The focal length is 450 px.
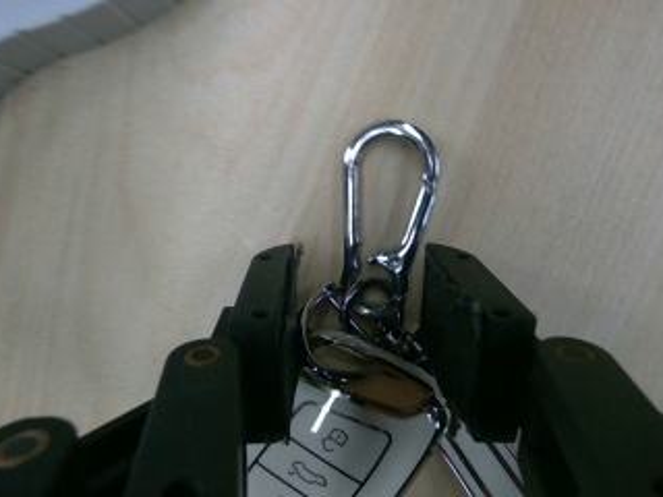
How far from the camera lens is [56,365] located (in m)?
0.120

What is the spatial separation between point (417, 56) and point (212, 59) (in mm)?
49

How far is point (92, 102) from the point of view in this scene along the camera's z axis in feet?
0.359

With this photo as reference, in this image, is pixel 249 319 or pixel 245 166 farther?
pixel 245 166

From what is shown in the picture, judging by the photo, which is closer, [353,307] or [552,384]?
[552,384]

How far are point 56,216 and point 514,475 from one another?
0.407 ft

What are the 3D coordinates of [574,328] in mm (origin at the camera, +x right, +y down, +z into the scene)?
(62, 20, 115)

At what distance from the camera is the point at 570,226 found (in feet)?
0.366

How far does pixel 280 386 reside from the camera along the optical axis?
0.071 meters

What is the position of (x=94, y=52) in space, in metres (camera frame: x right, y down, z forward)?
(-0.058, -0.047, 0.108)

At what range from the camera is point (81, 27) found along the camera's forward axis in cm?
9.9

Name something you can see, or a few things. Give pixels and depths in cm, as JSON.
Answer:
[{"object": "car key fob", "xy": [342, 444], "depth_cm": 9.9}]

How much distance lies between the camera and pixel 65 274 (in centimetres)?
11.6

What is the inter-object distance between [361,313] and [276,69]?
6.1cm

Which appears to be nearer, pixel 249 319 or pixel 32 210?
pixel 249 319

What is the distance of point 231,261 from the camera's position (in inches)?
4.52

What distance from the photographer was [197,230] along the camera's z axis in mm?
114
